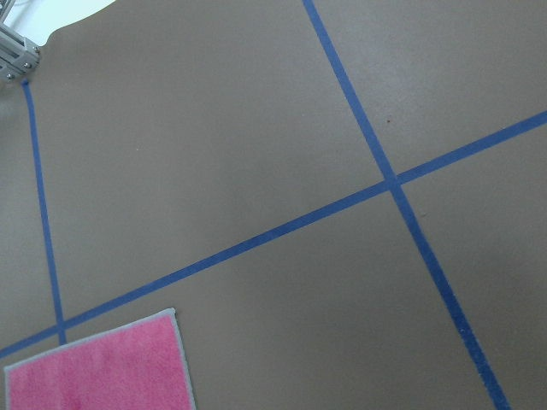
depth to pixel (120, 234): 0.448 meters
pixel (116, 248) z-depth: 0.446 meters
pixel (430, 143) depth from viewpoint: 0.354 meters
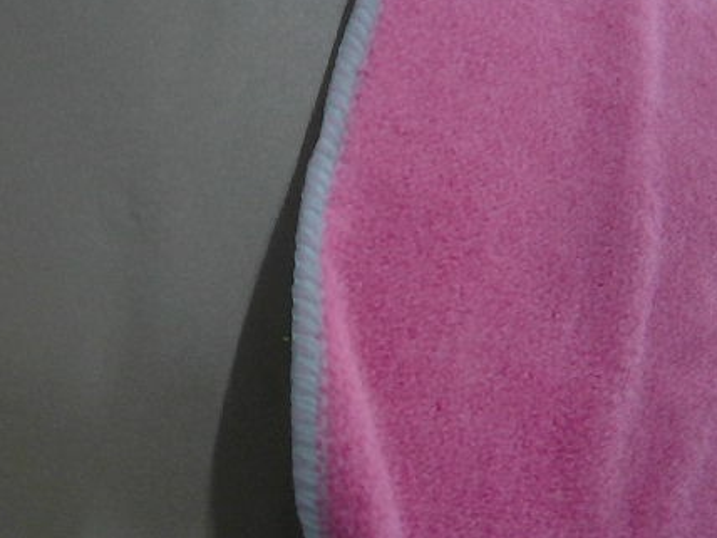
depth to pixel (469, 439): 0.194 meters
pixel (389, 525) z-depth: 0.174 meters
pixel (98, 175) depth from viewpoint: 0.163 meters
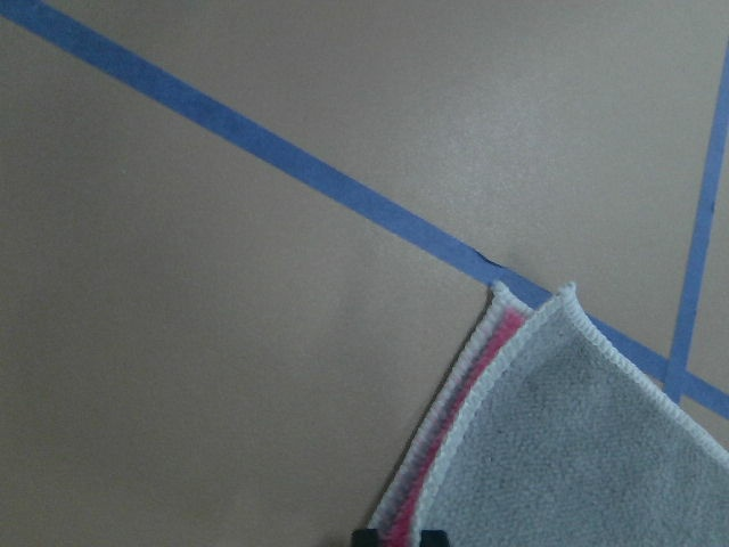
depth to pixel (113, 228): 0.150 meters
pixel (175, 22) z-depth: 0.167 meters
pixel (365, 419) depth from viewpoint: 0.166 meters
